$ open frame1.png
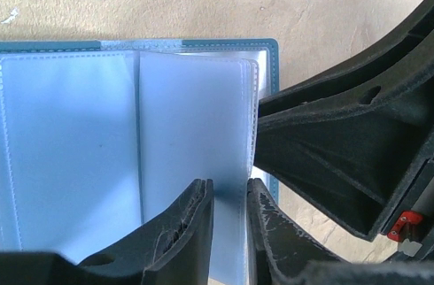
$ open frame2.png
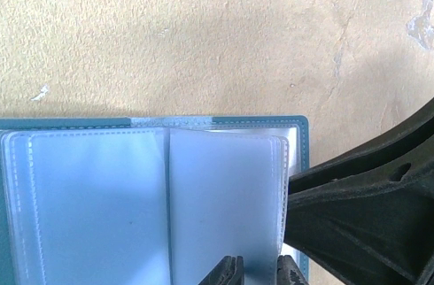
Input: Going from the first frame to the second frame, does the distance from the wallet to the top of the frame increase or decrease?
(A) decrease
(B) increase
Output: (B)
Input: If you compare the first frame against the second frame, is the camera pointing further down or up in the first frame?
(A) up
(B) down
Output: (B)
